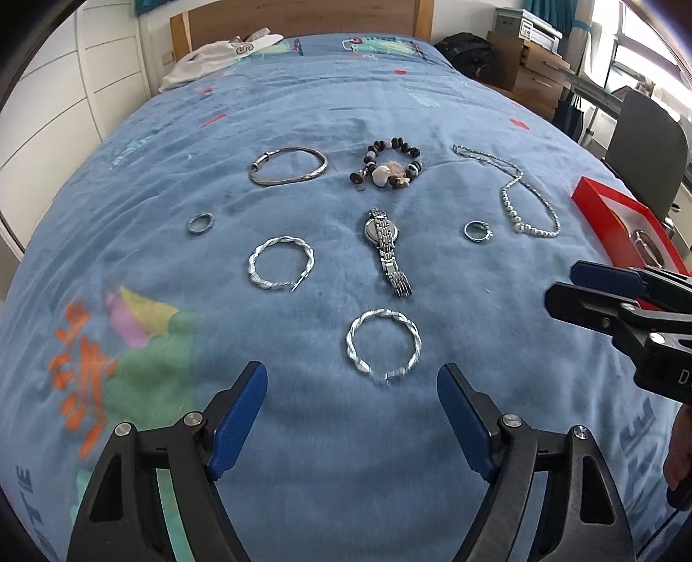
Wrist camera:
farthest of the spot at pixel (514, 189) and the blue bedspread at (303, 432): the spot at pixel (514, 189)
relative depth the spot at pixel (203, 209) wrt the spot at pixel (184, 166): -3.9 centimetres
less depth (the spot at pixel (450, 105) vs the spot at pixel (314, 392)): the spot at pixel (314, 392)
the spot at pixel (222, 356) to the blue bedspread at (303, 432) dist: 5.6 centimetres
